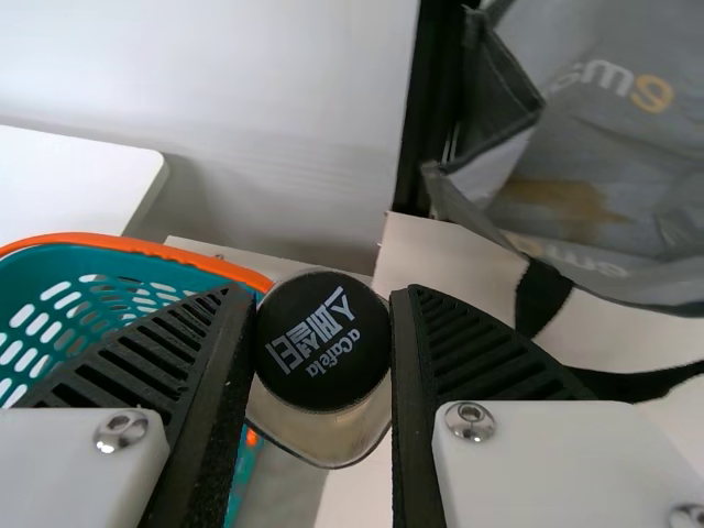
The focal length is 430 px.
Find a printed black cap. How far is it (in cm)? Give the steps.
Position in the image: (323, 327)
Endpoints: (322, 271), (322, 410)
Span in pixels = 410 - 271 = 139 px
Real span ≈ 3.7 cm
Depth = focal length × real span / span in pixels = 430 × 3.7 / 139 = 11.4 cm
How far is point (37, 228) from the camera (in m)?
0.578
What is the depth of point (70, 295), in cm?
41.4
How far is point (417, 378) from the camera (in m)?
0.087
